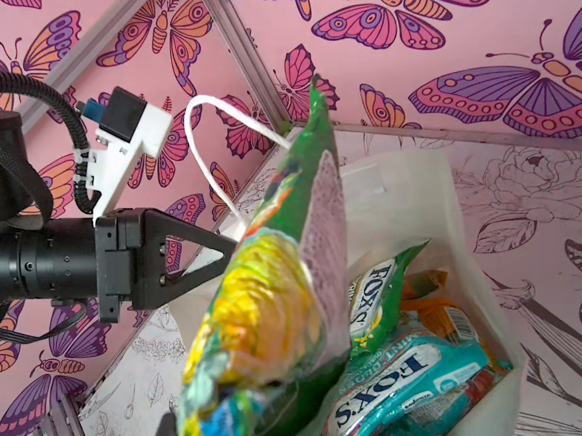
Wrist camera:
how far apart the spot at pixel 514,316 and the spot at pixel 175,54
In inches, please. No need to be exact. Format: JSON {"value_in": 24}
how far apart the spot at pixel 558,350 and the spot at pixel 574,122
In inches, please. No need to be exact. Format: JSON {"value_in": 11}
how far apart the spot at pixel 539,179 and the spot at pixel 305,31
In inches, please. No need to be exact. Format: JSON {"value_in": 15}
